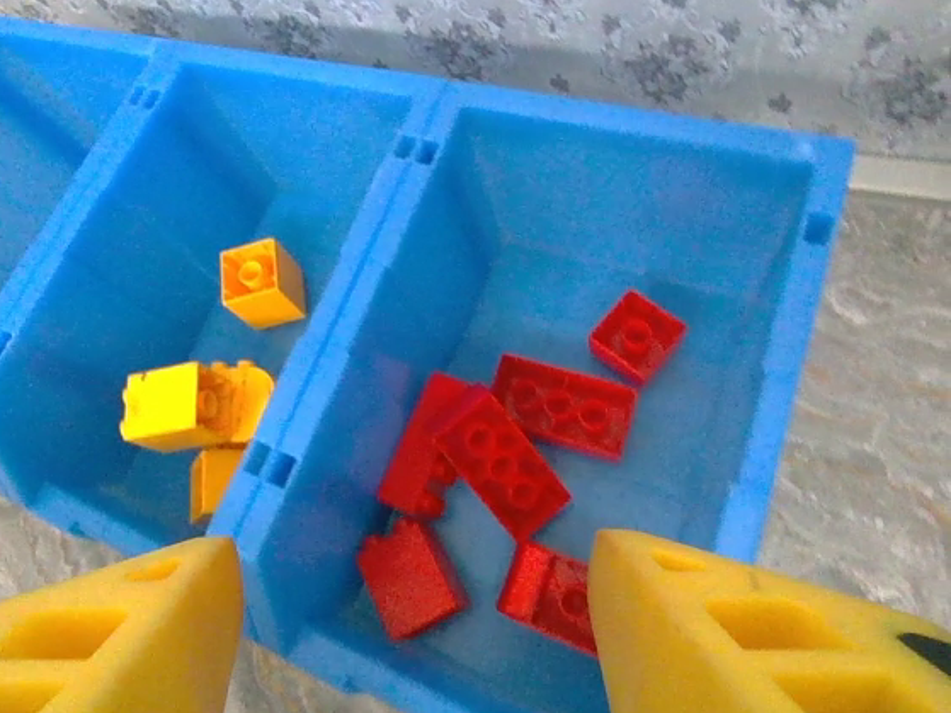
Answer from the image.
What would you say the width of the long red lego at (563, 407) is (cm)? A rough figure will do. Leave out the unit.
Answer:
3
Compute the real length of the long red lego at (563, 407). In cm, please. A rough figure will do. Leave out the unit.
Answer:
6
The blue bin at (540, 206) — depth (cm)? A rough figure will do. Leave out the unit.
Answer:
31
